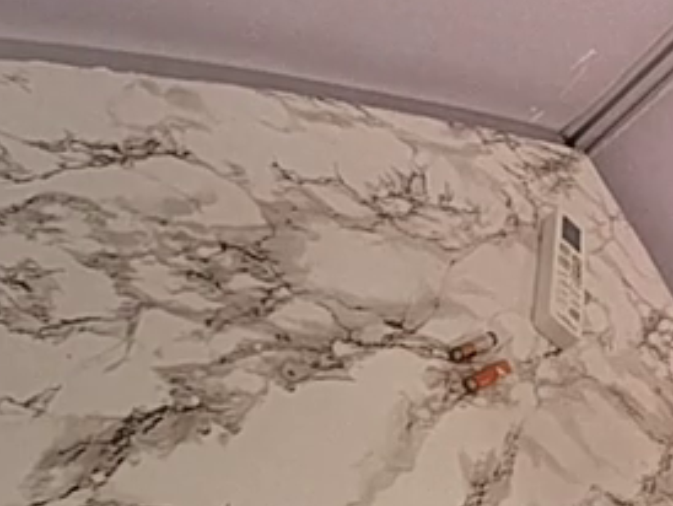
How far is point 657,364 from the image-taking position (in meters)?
0.683

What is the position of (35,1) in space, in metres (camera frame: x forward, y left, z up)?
(0.468, 0.177, 0.157)

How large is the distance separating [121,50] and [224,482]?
1.020ft

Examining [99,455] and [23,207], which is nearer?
[99,455]

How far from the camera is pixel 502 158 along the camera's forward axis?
28.63 inches

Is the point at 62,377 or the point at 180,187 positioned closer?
the point at 62,377

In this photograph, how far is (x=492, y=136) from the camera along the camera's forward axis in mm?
744

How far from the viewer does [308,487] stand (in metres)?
0.380

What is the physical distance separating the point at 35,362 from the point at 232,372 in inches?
3.92

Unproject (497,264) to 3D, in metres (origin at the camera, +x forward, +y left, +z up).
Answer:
(0.610, -0.119, -0.007)

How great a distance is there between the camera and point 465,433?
0.473m

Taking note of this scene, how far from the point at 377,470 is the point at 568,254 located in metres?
0.337

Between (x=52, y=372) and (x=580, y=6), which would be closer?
(x=52, y=372)

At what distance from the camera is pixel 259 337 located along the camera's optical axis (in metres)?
0.421

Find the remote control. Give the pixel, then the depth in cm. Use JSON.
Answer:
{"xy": [558, 273], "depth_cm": 64.6}

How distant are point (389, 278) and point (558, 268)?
0.640 ft

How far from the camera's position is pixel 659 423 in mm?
627

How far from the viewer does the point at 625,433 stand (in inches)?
22.98
